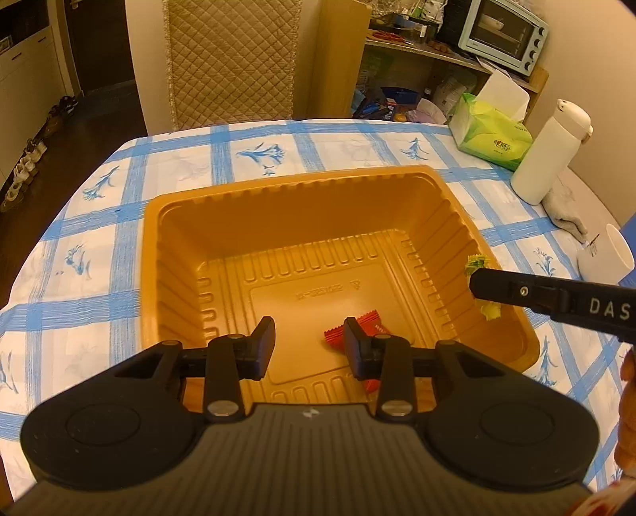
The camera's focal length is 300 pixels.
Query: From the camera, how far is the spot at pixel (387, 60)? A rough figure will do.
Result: 106 centimeters
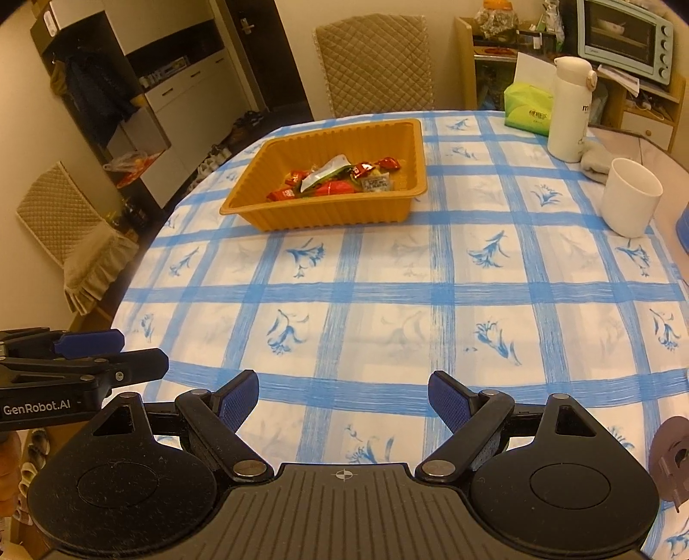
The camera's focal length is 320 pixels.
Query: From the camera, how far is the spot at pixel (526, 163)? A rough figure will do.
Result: 44 centimeters
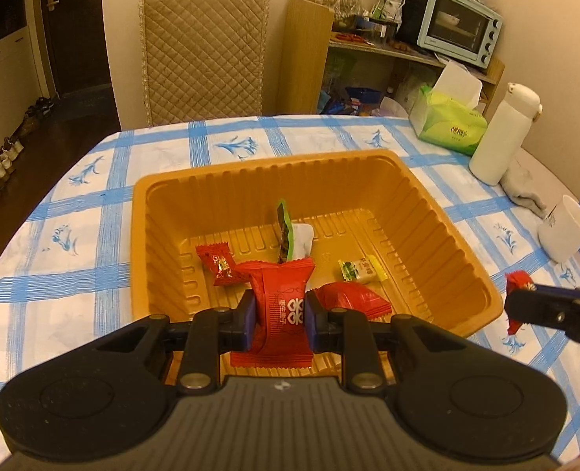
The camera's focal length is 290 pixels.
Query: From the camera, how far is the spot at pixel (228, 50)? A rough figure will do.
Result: 83 centimeters
